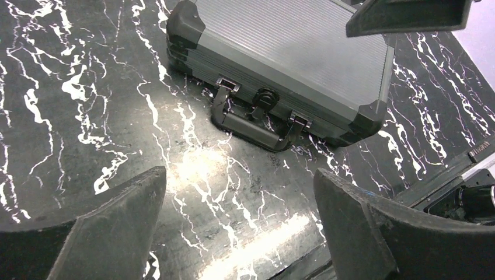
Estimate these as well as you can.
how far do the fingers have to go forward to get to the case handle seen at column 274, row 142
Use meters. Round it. ~0.17 m
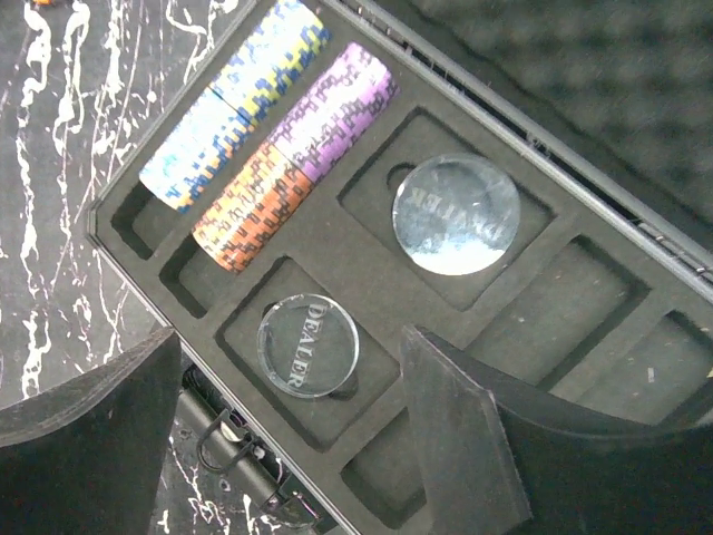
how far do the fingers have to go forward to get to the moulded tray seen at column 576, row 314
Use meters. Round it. ~0.06 m
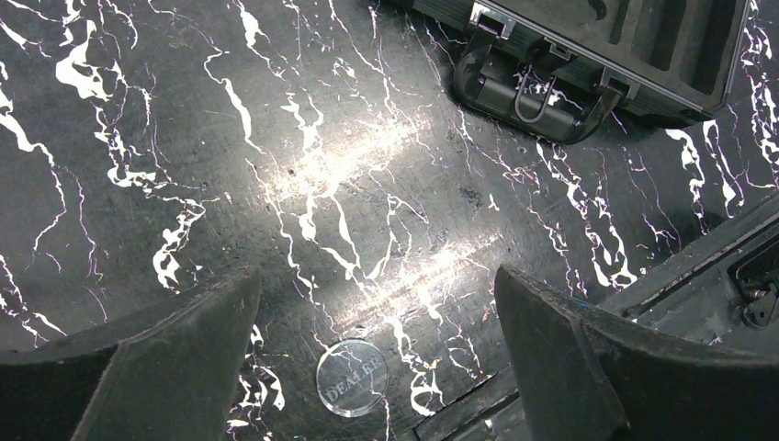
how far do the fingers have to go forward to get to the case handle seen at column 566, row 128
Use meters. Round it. ~0.20 m
